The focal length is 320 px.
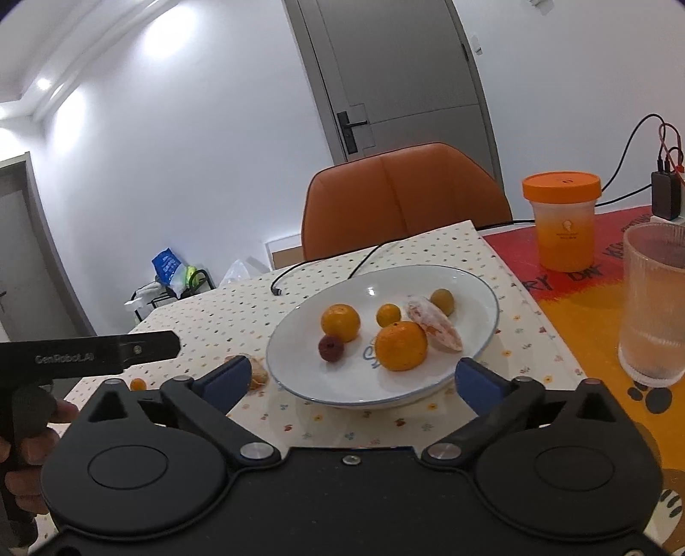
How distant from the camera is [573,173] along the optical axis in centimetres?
30.8

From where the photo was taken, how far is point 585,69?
0.551 meters

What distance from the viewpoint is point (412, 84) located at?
1421 mm

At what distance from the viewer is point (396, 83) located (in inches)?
56.06

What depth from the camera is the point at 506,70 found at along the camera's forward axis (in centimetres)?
103.6

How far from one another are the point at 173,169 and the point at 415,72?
153.1cm

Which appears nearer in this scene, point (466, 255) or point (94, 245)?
point (466, 255)

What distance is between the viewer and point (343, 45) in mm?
1353

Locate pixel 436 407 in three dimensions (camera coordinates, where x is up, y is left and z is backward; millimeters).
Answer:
(-89, -60, -213)

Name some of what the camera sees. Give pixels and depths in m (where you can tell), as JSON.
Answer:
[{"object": "little dark red fruit", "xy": [331, 349], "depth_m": 0.282}, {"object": "small orange fruit", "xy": [388, 314]}, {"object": "yellow-green fruit", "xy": [442, 300]}, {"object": "tiny orange fruit", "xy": [138, 384]}, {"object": "round white plate", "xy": [480, 300], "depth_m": 0.266}]

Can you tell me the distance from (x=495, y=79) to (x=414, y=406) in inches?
61.66

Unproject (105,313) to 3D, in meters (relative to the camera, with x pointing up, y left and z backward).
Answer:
(-0.268, 2.192, -2.215)

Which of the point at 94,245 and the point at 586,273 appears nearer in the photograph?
the point at 586,273

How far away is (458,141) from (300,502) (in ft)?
5.817

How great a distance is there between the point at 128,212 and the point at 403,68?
200.5cm

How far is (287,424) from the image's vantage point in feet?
0.776

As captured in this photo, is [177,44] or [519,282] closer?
[519,282]

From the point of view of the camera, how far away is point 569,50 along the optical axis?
57.3 centimetres
